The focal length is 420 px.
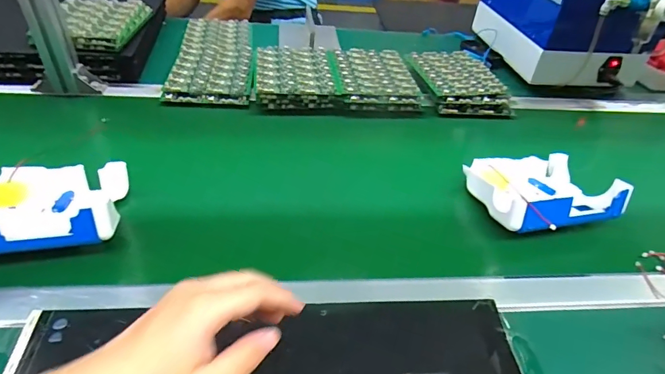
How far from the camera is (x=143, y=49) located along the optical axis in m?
0.89

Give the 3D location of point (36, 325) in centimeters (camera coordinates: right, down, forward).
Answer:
(-29.4, 13.8, 41.7)

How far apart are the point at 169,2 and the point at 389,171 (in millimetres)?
902

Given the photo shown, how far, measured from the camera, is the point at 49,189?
541 mm

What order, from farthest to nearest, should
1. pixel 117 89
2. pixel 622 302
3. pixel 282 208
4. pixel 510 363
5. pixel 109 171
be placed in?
1. pixel 282 208
2. pixel 117 89
3. pixel 109 171
4. pixel 622 302
5. pixel 510 363

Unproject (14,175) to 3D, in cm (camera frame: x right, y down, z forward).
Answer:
(-40.7, -1.5, 53.7)

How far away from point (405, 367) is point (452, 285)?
0.12m

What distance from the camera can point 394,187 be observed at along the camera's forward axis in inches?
47.85

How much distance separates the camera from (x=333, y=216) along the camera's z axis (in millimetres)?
1207

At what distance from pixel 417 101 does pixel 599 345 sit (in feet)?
1.55

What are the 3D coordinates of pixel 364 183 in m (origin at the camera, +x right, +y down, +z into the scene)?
(0.093, -0.009, 1.210)

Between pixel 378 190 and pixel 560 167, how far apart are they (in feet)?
1.97

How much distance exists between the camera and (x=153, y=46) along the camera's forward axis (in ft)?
3.01

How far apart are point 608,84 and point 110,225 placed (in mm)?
949

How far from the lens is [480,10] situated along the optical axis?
1039 mm

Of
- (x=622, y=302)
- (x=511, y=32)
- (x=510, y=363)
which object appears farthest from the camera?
(x=511, y=32)

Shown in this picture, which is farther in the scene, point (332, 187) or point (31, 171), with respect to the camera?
point (332, 187)

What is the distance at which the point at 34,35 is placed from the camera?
2.149ft

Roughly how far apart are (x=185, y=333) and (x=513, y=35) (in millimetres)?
912

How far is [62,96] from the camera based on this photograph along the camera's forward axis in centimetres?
73.8

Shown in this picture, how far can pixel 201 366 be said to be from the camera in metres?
0.25

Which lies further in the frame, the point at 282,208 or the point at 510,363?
the point at 282,208
